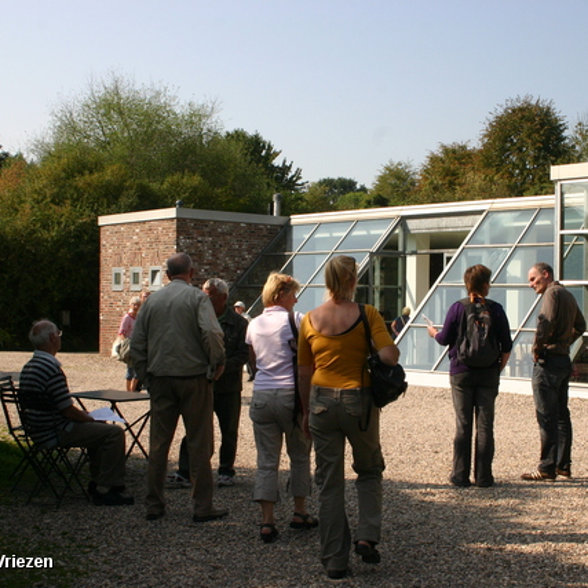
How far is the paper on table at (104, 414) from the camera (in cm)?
649.2
